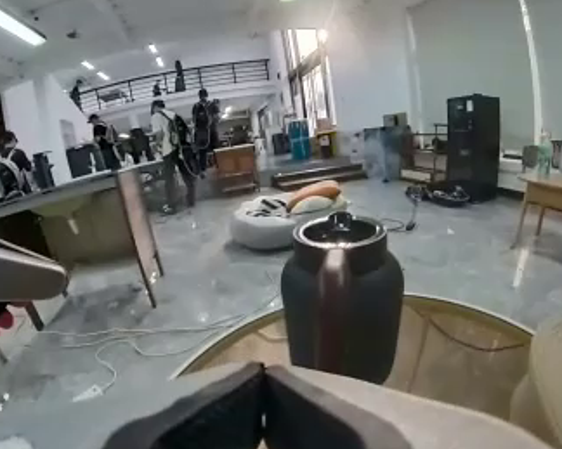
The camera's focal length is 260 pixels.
Prompt: Could you estimate how far the spot at [110, 236] is from the camera? [cm]
Response: 146 cm.

Prompt: Quick check: how far is the spot at [25, 349] from the spot at [110, 236]? [cm]
Response: 84 cm.

Prompt: closer one? the spot at [25, 349] / the spot at [354, 345]
Response: The spot at [354, 345].

Prompt: Is the distance from the camera to the spot at [465, 37] smaller than the distance from the camera to the spot at [281, 170]? Reply YES or NO.
Response: YES.

Prompt: Guess how far the spot at [165, 319] is from the lens. [cm]
Response: 122 cm.

Prompt: Range to the spot at [396, 9]? [cm]
Response: 322 cm.

Prompt: Length of the straight line joining the spot at [465, 37] and the spot at [281, 170]? [cm]
Response: 338 cm.

